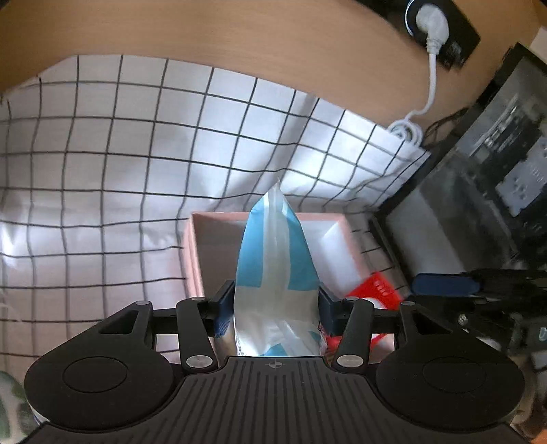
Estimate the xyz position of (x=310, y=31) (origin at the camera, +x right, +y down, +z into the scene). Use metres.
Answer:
(0.037, -0.202, 0.203)

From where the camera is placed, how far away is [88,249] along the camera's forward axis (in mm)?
223

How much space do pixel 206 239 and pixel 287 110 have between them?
168 mm

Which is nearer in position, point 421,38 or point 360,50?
point 421,38

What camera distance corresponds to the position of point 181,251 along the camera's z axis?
0.919ft

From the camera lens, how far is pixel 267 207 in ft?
0.442

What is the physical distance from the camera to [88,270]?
220 mm

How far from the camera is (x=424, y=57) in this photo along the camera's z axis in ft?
0.808

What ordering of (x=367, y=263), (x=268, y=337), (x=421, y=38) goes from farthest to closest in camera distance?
1. (x=367, y=263)
2. (x=421, y=38)
3. (x=268, y=337)

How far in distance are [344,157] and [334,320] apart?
28.6 cm

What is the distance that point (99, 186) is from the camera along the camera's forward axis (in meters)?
0.209

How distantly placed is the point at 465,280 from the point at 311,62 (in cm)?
26.1

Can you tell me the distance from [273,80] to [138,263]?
0.247 metres

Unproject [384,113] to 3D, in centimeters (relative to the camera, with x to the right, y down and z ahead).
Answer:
(15.9, -16.6, 31.8)

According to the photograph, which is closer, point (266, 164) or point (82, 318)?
point (82, 318)

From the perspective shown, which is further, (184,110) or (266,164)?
(266,164)

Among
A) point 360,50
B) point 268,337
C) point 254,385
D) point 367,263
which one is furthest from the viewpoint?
point 367,263

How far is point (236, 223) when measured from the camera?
266 millimetres

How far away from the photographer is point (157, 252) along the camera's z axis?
26.7cm

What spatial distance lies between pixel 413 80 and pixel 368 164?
0.486 ft

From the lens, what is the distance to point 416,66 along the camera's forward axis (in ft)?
0.847

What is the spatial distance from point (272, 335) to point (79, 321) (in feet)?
0.706

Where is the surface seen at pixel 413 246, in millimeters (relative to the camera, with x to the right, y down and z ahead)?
(223, 28, 364)
